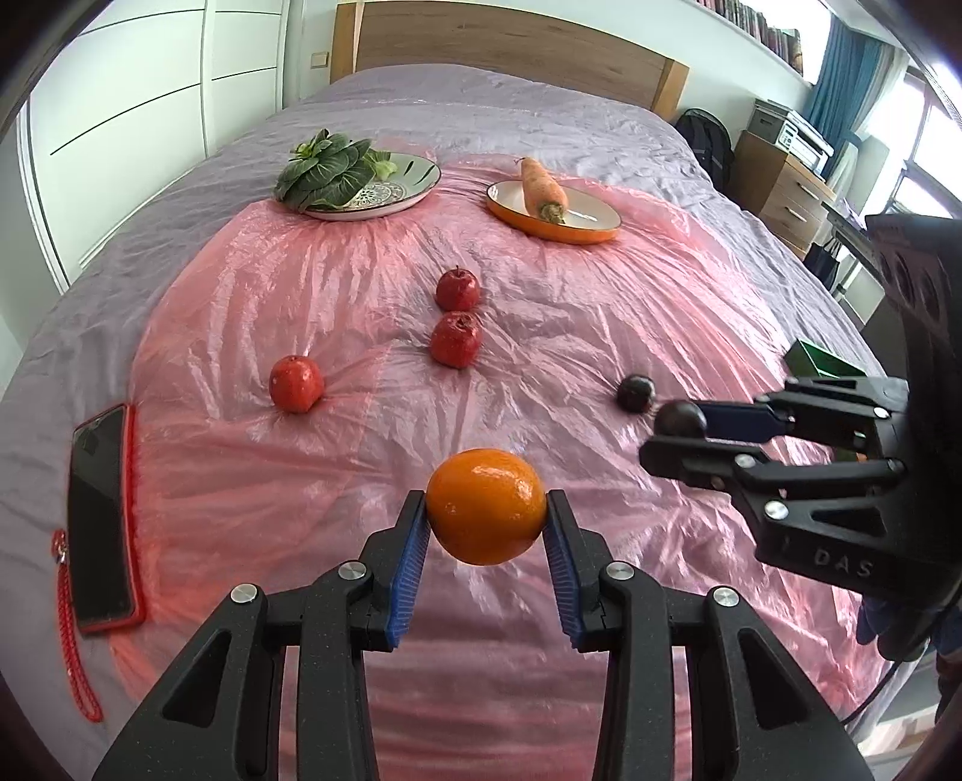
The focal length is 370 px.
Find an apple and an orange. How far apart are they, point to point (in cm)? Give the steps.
Apple: pixel (456, 337), depth ≈ 22.5 cm
Orange: pixel (486, 497), depth ≈ 10.1 cm
Difference across the image ≈ 7.0 cm
Depth difference = 22.5 − 10.1 = 12.4 cm
Distance = √(difference across the image² + depth difference²) = √(7.0² + 12.4²) = 14.2 cm
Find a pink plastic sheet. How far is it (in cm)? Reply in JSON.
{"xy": [245, 492], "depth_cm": 16.0}
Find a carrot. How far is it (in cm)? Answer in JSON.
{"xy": [546, 202], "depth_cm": 35.8}
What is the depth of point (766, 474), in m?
0.09
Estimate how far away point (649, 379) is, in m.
0.23
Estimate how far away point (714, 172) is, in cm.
120.8
